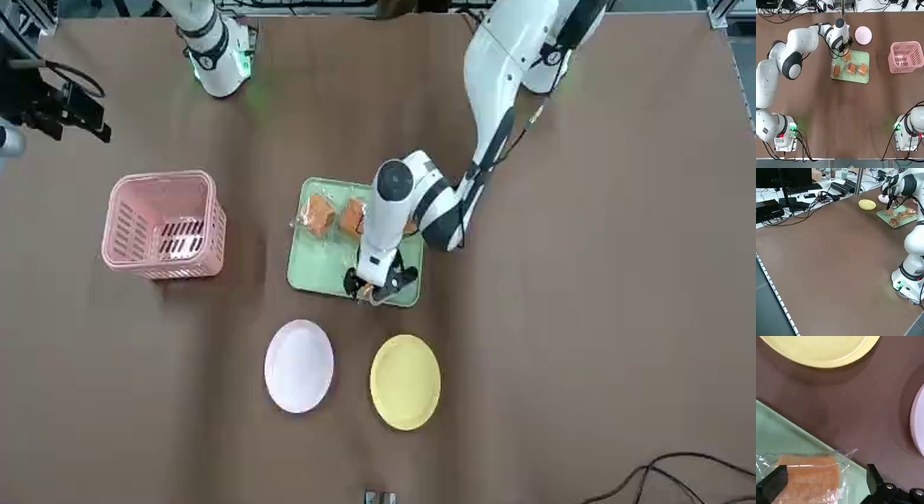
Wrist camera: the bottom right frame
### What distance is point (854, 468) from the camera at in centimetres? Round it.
21

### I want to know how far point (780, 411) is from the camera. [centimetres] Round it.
18

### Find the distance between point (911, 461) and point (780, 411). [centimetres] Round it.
23

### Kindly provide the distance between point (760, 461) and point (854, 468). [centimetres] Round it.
13

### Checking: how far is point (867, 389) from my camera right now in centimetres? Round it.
21

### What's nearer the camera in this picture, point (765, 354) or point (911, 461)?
point (765, 354)

